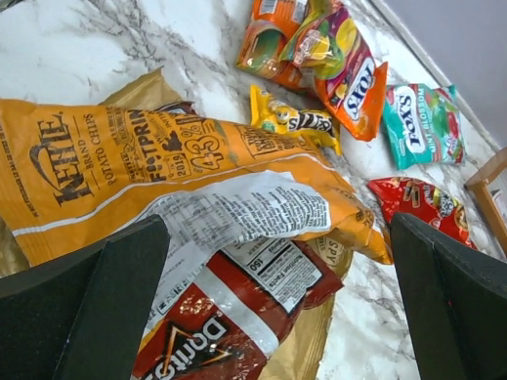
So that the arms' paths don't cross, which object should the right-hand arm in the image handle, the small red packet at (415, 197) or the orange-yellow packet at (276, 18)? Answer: The small red packet.
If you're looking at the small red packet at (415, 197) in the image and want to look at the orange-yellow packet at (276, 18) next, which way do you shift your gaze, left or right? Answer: Left.
